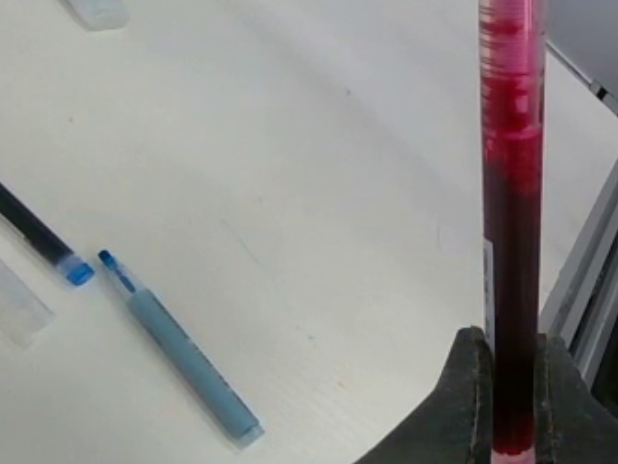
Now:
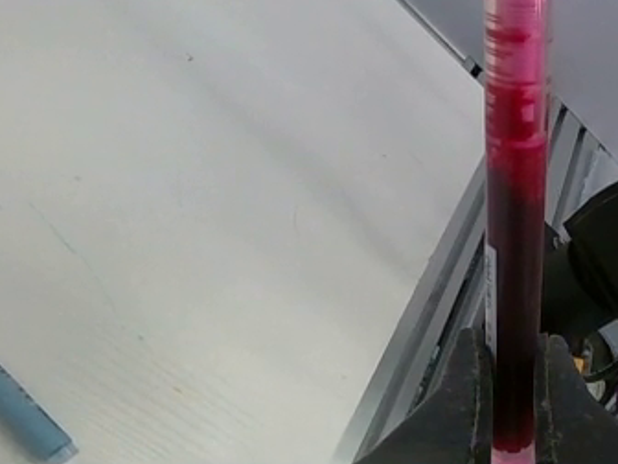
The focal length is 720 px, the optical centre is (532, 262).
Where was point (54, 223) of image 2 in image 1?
[242, 238]
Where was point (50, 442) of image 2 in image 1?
[243, 423]
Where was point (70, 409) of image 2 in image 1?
[257, 397]
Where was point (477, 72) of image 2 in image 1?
[602, 95]
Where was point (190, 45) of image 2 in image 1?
[348, 80]
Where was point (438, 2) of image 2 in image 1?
[565, 30]
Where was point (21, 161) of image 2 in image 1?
[217, 185]
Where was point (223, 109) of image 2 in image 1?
[376, 136]
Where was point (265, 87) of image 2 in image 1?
[412, 115]
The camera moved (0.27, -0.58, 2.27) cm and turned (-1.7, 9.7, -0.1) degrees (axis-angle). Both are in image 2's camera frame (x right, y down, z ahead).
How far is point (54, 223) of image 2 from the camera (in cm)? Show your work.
In image 1: (242, 238)
Lens distortion: too large to triangulate
Depth ≈ 30.6 cm
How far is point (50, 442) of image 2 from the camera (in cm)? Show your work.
In image 1: (243, 423)
Lens distortion: too large to triangulate
Depth ≈ 25.7 cm
